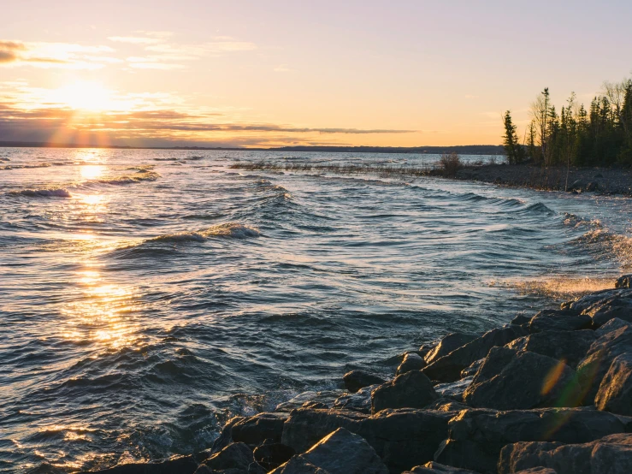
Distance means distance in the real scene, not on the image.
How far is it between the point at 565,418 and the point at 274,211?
86.2 ft

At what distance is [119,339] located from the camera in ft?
30.9

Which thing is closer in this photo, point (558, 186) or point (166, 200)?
point (166, 200)

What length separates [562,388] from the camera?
5.29 m

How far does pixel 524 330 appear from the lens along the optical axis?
7.91 m

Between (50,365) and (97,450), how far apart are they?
110 inches

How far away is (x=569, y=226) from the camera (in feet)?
81.6

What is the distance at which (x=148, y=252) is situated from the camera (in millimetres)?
17656

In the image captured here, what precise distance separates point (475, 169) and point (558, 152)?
1051cm

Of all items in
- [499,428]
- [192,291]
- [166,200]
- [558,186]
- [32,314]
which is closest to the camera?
[499,428]

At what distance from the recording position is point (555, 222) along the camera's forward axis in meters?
26.5

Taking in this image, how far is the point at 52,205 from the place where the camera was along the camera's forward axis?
32.6 m

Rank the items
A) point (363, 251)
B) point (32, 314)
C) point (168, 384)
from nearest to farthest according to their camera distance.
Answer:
point (168, 384) → point (32, 314) → point (363, 251)

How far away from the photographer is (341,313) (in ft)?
36.8

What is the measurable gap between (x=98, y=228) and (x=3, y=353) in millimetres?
15817

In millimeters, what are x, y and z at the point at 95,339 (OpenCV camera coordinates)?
(-3583, 1660, 9438)

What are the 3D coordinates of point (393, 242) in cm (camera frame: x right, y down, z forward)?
(282, 20, 2106)

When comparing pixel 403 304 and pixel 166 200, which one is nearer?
pixel 403 304

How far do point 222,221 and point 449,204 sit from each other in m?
16.3

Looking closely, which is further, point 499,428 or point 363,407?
point 363,407

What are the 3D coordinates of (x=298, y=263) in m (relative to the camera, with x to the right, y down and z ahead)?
(-0.51, 0.77, 16.59)

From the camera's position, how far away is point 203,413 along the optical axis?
6926 millimetres

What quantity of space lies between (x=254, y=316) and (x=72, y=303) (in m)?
3.77
